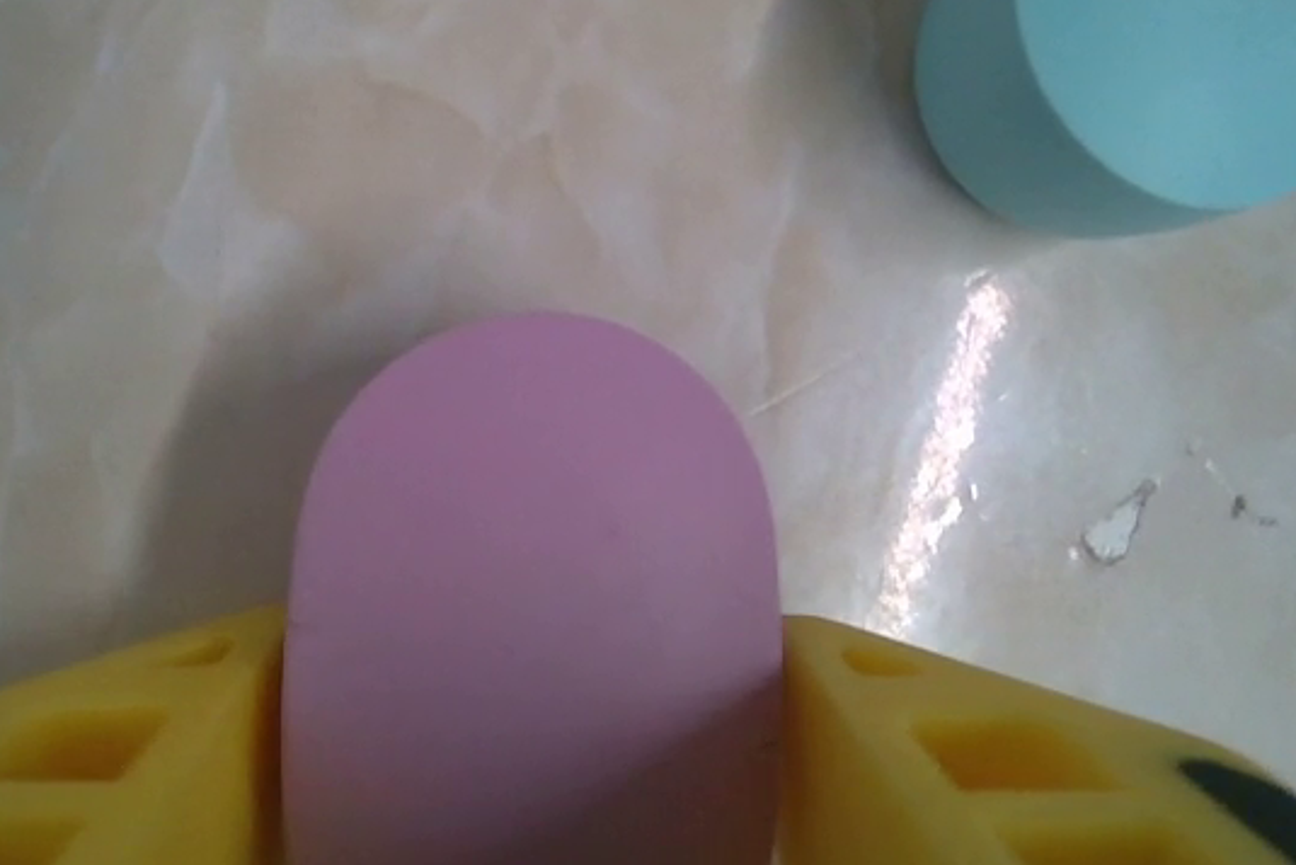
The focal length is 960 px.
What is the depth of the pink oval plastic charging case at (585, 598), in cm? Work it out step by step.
True size ≈ 3.9 cm
Edge pixels: (292, 597), (776, 600)
Size in the image = √((776 − 292)² + (600 − 597)²) = 484 px
Distance from the camera = focal length × true size / size in the image = 960 × 3.9 / 484 = 7.7 cm
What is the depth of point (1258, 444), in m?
0.11
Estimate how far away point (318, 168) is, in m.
0.10
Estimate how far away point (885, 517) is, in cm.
10.6
